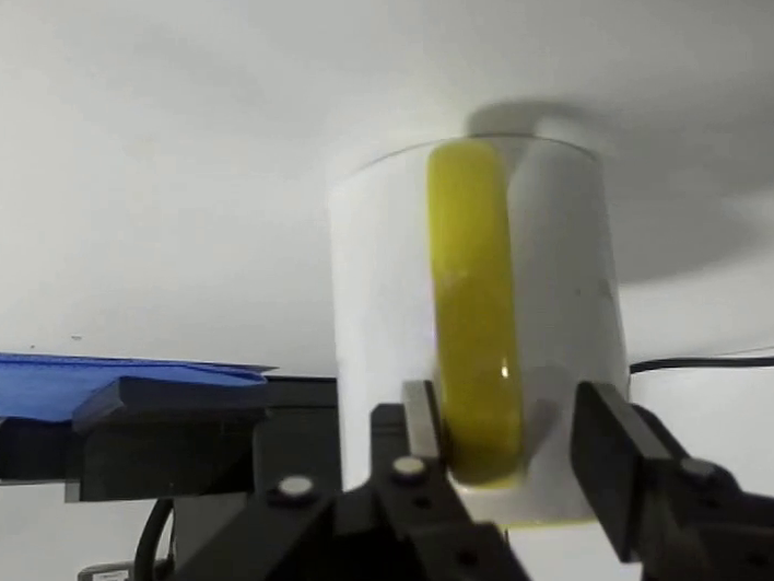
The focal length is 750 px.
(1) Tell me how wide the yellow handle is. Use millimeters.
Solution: 17
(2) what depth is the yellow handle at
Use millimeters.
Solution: 168
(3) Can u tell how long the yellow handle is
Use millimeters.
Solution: 80
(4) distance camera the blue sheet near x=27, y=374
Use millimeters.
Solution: 462
